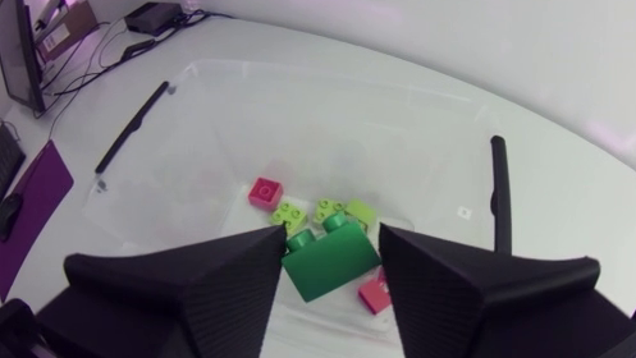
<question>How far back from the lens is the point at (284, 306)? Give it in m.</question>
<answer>The point at (284, 306) sits about 0.291 meters away.</answer>
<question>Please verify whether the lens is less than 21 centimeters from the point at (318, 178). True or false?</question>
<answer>False</answer>
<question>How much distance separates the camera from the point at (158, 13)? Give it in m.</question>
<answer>Depth: 0.673 meters.</answer>
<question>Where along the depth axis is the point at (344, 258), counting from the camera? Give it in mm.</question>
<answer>128 millimeters or so.</answer>
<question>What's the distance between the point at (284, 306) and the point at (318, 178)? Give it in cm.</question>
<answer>About 14.6 centimeters apart.</answer>
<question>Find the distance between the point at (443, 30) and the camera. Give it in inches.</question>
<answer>Depth: 16.8 inches.</answer>
